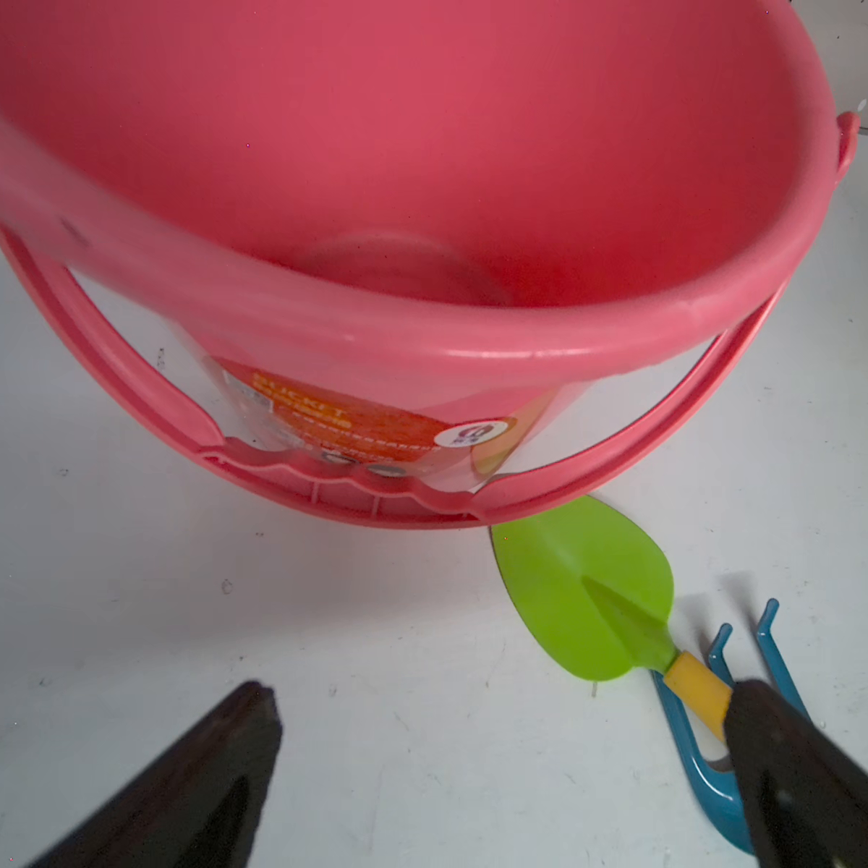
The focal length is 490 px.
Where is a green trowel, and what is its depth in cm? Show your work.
Pixel: (579, 592)
Edges: (552, 658), (672, 599)
Size in the image = √((672 − 552)² + (658 − 599)²) = 134 px
True size ≈ 6.7 cm
Depth = focal length × true size / size in the image = 490 × 6.7 / 134 = 24.5 cm
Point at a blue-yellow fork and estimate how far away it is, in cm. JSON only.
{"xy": [697, 759], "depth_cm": 22.5}
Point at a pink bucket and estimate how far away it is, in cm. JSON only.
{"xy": [421, 331], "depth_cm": 7.0}
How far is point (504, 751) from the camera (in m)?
0.21
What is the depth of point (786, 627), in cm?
26.6
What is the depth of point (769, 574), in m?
0.28
